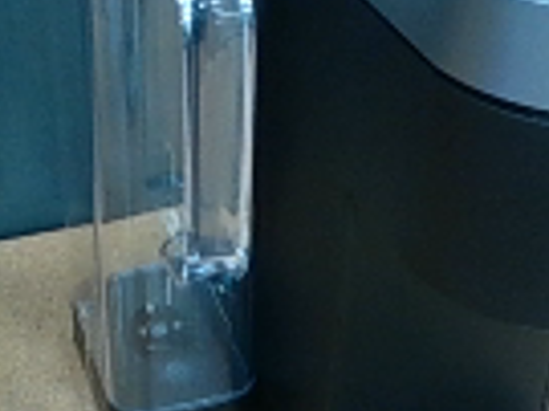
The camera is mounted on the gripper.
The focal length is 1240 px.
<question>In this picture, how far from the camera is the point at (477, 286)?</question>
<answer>41.1 centimetres</answer>
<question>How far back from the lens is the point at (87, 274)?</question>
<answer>59.8 centimetres</answer>
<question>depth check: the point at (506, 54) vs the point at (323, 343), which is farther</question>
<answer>the point at (323, 343)</answer>
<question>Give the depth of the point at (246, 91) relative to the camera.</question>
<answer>46.6 centimetres</answer>
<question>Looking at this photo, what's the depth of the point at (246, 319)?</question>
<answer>60.0 centimetres</answer>
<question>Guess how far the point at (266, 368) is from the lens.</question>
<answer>60.9 centimetres</answer>
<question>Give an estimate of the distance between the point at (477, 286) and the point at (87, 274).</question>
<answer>24.5 centimetres</answer>
